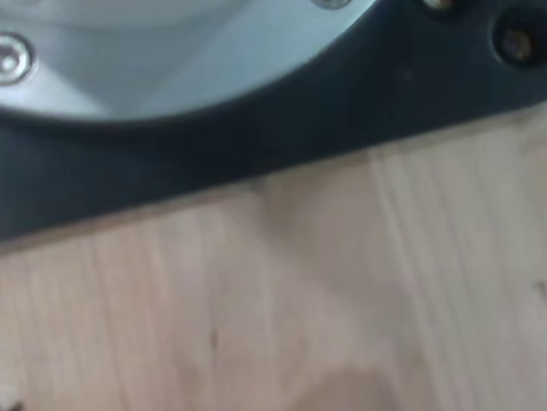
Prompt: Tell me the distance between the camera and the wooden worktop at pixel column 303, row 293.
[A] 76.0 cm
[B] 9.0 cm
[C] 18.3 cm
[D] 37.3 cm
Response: [C]

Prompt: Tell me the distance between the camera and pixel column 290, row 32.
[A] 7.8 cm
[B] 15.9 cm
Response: [B]

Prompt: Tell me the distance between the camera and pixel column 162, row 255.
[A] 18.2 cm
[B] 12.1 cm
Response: [A]

